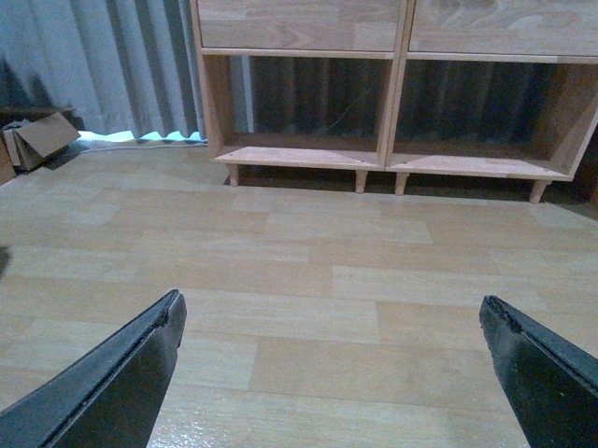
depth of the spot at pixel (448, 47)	103.0 cm
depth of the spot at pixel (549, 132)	135.5 cm
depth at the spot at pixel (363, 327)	78.1 cm
